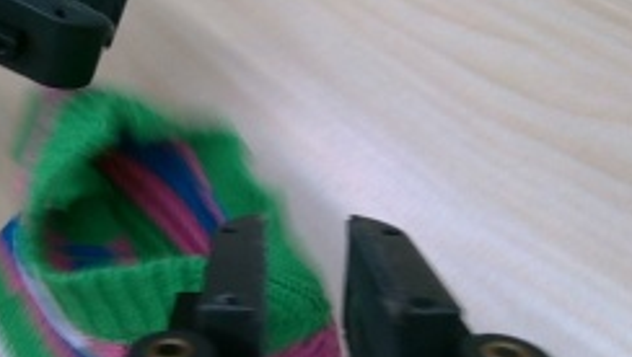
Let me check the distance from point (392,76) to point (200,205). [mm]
91 millimetres

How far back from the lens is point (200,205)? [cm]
19.4 centimetres

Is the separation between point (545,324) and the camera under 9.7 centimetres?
no

